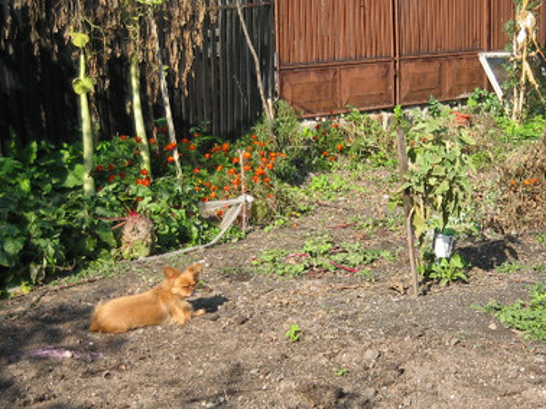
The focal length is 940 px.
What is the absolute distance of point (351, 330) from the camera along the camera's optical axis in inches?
262

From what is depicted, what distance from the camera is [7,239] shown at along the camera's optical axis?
7.78 meters

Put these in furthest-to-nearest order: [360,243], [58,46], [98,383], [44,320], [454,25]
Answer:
[454,25], [58,46], [360,243], [44,320], [98,383]

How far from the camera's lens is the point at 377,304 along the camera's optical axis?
7178mm

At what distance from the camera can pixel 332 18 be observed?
13.5 m

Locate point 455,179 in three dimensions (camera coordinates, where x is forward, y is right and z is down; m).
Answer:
(7.36, 1.44, -0.20)

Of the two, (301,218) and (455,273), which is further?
(301,218)

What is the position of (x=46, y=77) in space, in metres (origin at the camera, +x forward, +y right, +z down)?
(10.69, -2.48, -1.39)

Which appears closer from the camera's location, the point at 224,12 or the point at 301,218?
the point at 301,218

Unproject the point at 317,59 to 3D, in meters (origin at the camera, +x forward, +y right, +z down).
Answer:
(13.39, 0.63, -2.03)

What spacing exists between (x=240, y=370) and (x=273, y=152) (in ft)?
17.5

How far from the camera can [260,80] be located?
39.9 ft

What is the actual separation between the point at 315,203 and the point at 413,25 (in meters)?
5.39

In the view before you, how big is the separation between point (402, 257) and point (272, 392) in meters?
2.80

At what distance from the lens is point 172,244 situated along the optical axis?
9023mm

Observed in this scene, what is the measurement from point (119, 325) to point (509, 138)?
811cm

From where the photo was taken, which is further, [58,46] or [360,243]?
[58,46]

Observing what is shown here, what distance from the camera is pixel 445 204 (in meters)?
7.45

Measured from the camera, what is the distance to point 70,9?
9946 mm

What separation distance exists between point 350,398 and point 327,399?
159 millimetres

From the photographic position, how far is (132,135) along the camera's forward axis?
37.0 ft

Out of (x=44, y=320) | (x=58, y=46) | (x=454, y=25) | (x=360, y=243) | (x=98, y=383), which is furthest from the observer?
(x=454, y=25)

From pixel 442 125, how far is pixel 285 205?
2.67 meters
